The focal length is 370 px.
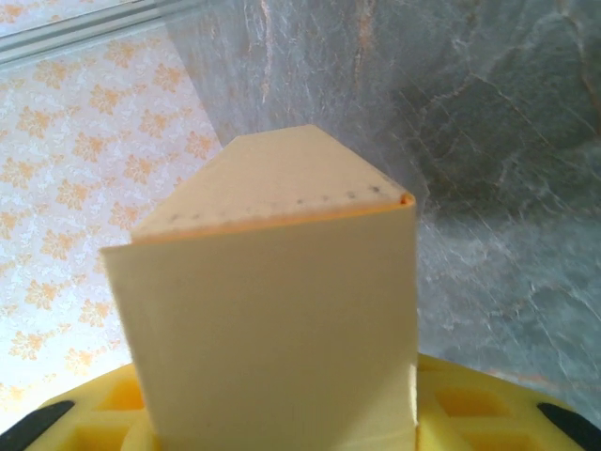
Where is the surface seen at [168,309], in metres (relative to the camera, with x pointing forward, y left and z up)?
(0.052, 0.019, -0.012)

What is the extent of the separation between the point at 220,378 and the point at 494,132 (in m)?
0.11

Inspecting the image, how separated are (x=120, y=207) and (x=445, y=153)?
2.217ft

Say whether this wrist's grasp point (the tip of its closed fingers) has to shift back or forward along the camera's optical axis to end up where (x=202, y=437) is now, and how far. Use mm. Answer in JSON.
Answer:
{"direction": "back", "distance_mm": 35}

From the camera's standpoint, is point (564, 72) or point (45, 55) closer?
point (564, 72)

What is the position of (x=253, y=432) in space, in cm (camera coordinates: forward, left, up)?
(6.0, 0.8, -3.5)

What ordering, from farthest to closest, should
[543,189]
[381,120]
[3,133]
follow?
[3,133] > [381,120] > [543,189]

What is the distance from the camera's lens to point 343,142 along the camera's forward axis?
0.22 metres

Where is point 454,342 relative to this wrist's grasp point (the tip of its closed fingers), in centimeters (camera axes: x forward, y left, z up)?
(11.5, -8.5, -3.3)

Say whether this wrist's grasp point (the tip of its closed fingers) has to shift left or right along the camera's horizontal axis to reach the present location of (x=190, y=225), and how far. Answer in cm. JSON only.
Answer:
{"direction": "left", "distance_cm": 1.7}

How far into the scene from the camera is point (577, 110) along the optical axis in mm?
94

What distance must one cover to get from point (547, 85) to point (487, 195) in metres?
0.05

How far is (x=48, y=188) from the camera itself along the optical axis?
0.66 metres

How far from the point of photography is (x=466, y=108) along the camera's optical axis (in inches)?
4.98

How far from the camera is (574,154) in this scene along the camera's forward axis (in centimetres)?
10.0

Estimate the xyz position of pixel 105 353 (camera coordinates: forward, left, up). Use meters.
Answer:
(0.685, 0.374, -0.247)

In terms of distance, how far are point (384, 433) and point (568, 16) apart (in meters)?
0.10

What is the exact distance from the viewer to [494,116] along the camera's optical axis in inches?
4.64

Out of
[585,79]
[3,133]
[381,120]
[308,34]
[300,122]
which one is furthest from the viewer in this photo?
[3,133]

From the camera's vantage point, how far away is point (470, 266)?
0.16 m

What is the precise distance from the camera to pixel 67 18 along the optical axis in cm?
63.1

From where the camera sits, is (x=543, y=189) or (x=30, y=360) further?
(x=30, y=360)

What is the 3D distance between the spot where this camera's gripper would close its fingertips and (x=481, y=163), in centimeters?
9.3

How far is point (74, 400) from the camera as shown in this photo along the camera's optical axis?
0.208 feet

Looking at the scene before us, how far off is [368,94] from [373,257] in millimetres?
142

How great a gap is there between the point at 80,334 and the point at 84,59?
507 mm

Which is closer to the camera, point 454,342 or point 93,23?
point 454,342
